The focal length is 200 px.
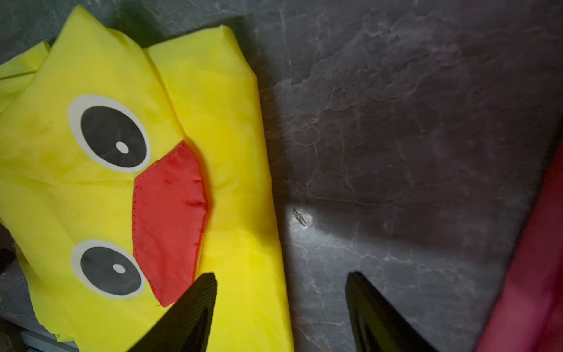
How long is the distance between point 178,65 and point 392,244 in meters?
0.156

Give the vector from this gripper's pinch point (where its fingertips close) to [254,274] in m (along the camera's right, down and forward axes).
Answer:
(-0.015, 0.011, 0.033)

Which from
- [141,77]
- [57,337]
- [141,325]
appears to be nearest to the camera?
[141,77]

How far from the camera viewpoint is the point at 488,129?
9.4cm

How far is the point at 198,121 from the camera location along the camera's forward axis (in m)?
0.114

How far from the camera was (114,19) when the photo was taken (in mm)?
129

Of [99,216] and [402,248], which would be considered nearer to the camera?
[402,248]

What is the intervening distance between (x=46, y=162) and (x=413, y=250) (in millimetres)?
254

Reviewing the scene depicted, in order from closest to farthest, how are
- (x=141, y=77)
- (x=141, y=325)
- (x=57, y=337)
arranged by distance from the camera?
(x=141, y=77) < (x=141, y=325) < (x=57, y=337)

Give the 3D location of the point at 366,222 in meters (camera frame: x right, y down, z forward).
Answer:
(0.053, 0.027, 0.119)

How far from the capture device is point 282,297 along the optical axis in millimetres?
128

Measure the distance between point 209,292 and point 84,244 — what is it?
0.454 feet

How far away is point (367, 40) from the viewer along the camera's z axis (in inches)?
3.83

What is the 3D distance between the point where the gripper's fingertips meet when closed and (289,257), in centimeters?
4.4

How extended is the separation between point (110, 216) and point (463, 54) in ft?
0.755

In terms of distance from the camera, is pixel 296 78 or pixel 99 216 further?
pixel 99 216

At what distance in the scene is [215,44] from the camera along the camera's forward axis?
0.100 m

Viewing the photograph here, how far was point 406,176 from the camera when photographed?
4.23 inches

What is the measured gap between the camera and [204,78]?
10.5 cm

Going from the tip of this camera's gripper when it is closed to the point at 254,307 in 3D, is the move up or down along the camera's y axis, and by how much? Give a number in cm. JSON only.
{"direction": "down", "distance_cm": 3.5}

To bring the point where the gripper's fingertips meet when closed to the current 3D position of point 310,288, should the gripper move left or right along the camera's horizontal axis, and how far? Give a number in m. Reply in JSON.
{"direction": "right", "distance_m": 0.023}

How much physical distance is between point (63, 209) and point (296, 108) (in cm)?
18.9

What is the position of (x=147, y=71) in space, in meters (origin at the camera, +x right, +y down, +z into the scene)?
(-0.073, -0.054, 0.111)

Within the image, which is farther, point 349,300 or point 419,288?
point 419,288

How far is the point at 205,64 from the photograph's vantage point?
0.103 m

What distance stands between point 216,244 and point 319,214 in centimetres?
7.0

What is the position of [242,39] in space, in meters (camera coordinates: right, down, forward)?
(-0.020, -0.071, 0.112)
